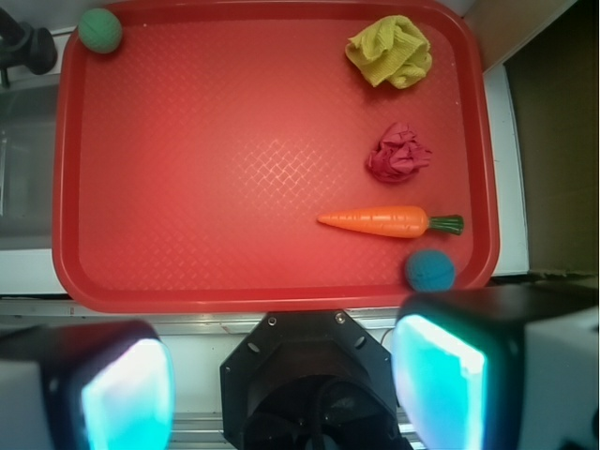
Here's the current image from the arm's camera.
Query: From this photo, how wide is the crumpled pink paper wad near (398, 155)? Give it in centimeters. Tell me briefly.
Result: About 5.0 cm, judging by the image.
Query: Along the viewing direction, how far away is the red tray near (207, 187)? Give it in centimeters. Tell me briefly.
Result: Roughly 28.8 cm from the viewpoint.
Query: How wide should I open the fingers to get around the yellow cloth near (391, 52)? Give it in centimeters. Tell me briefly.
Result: 6.1 cm, roughly.
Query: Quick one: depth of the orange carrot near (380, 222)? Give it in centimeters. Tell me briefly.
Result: Roughly 27.0 cm from the viewpoint.
